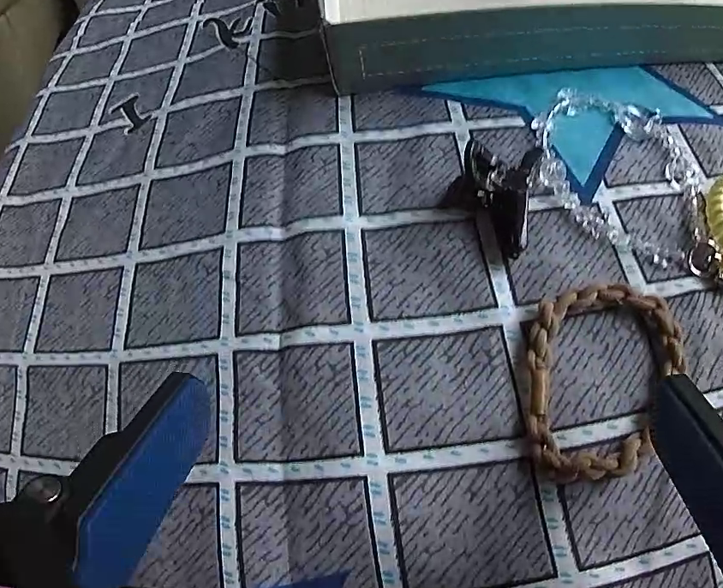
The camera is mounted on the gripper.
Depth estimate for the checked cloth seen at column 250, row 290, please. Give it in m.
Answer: Around 0.168 m
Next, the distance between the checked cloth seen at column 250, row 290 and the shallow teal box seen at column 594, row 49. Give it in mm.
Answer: Around 165 mm
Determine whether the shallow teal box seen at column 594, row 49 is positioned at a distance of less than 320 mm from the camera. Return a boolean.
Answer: True
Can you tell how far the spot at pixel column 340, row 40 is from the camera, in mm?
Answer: Around 180 mm
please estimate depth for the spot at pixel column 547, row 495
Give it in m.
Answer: Around 0.125 m
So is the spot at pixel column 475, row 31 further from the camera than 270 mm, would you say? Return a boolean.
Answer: False
